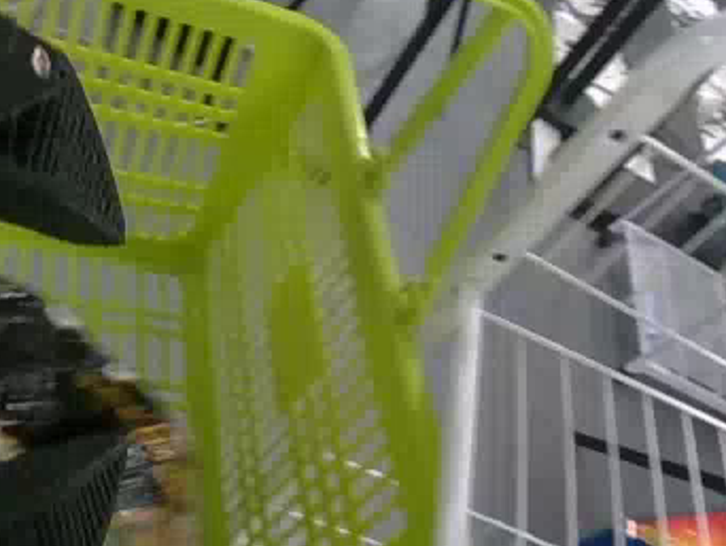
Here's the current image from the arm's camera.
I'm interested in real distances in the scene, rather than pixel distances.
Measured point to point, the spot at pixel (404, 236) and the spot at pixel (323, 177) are 161.0 cm apart.
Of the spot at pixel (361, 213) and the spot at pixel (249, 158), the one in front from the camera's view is the spot at pixel (361, 213).
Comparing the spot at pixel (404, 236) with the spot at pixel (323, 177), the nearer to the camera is the spot at pixel (323, 177).
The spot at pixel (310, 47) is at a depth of 46.9 cm.
